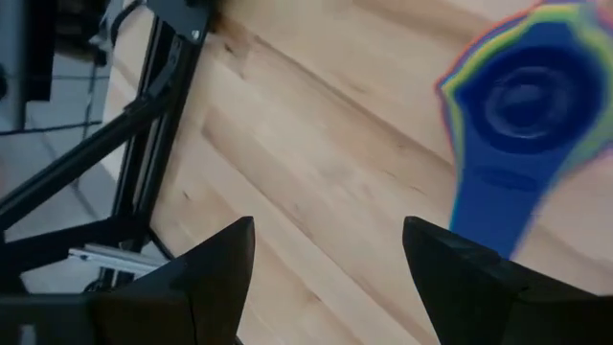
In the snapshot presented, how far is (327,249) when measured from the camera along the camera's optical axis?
0.304m

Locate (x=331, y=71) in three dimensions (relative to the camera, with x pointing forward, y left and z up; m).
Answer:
(0.275, -0.025, 0.090)

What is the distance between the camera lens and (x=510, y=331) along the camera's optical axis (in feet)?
0.198

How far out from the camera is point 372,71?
25.4 cm

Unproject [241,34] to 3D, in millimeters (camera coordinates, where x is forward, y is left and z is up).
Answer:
(326, 65, 145)

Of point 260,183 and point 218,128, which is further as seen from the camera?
point 218,128

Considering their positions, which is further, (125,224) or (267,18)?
(125,224)

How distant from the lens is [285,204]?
1.064 ft

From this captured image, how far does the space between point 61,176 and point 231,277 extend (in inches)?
13.84

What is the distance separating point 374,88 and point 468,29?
77mm

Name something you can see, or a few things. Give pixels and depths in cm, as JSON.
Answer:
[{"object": "dark blue cup", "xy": [522, 100], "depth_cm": 15.2}]

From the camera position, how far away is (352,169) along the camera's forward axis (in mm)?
276

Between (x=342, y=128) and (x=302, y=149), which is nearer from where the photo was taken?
(x=342, y=128)

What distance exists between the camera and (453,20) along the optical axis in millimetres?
216

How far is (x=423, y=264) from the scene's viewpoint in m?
0.092

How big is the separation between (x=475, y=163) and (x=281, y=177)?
200 mm

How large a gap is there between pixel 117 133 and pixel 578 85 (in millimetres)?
398

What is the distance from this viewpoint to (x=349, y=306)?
0.298 m
